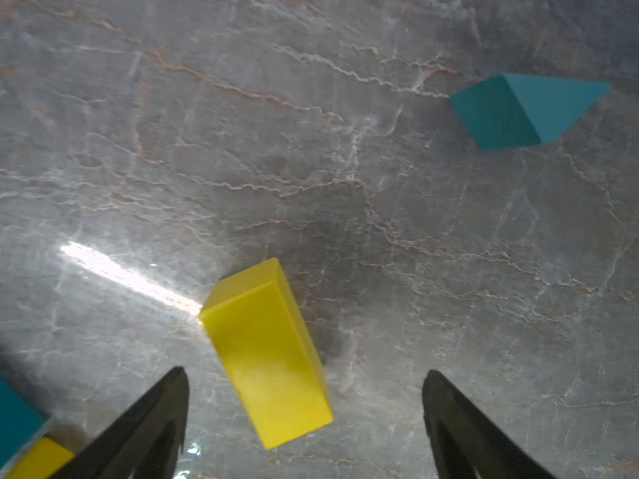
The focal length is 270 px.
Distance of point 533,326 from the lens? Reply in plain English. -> Approximately 15.0 cm.
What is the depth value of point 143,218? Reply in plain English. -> That's 10.8 cm.
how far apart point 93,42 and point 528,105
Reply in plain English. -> ~15.7 cm
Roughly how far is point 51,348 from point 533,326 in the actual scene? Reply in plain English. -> Just about 23.4 cm.
